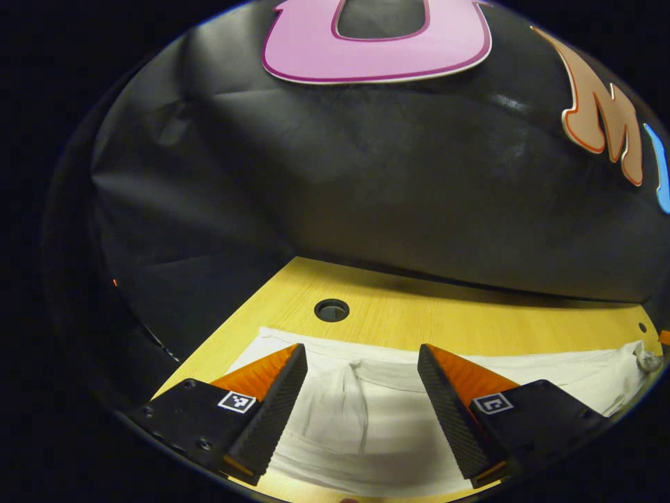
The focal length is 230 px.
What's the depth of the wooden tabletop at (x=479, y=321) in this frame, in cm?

27.9 cm.

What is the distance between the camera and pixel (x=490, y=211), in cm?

21.5 cm.

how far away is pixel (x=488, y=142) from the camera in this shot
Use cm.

16.7 cm.

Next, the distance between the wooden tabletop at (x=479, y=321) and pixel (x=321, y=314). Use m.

0.250 m.

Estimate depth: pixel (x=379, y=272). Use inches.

16.5 in.

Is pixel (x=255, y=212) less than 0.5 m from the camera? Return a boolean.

True

